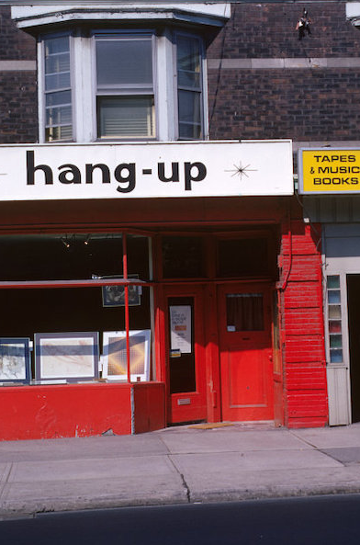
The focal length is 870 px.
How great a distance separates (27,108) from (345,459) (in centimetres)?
719

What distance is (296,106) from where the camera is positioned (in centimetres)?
1380

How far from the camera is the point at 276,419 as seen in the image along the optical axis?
1459 centimetres

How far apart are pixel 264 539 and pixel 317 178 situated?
706 centimetres

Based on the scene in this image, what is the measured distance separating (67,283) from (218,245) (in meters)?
2.72

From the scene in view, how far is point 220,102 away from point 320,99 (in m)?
1.62

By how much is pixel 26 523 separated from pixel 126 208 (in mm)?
6089

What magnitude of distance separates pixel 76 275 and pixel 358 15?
6239mm

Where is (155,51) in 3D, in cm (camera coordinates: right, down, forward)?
(-39, -352, 1367)

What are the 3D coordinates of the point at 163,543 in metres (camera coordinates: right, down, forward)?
(-0.14, 2.35, 7.65)

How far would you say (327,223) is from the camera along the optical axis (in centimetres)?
1388

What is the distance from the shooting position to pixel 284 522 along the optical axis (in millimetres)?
8306

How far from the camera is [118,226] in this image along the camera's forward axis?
1374cm

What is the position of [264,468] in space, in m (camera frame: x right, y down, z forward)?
(1.03, 2.40, 10.72)

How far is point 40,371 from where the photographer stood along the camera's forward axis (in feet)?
45.8

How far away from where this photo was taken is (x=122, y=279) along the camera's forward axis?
45.6 feet

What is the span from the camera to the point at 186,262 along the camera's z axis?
14.7 m

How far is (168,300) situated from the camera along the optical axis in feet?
47.9
